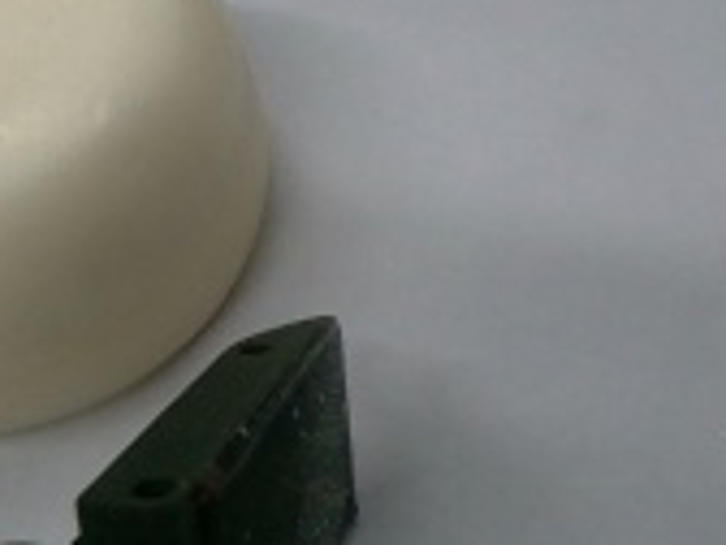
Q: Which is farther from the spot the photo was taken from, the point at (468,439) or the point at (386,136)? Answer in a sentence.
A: For the point at (468,439) versus the point at (386,136), the deeper object is the point at (386,136).
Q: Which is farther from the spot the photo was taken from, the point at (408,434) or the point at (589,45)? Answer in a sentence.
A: For the point at (408,434) versus the point at (589,45), the deeper object is the point at (589,45).
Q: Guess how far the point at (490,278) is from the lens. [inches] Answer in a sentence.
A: Relative to the camera, the point at (490,278) sits at a depth of 4.7 inches.
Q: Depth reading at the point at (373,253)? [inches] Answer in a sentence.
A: In camera coordinates, the point at (373,253) has a depth of 4.9 inches.
